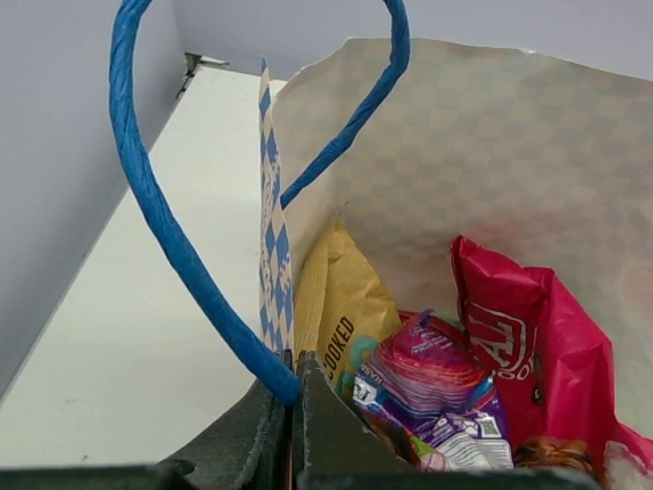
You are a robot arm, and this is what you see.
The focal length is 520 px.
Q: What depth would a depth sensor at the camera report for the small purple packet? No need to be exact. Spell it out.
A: ten inches
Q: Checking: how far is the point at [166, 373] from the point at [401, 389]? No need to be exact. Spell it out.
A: nine inches
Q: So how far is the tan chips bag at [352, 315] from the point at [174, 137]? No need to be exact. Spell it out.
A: fourteen inches
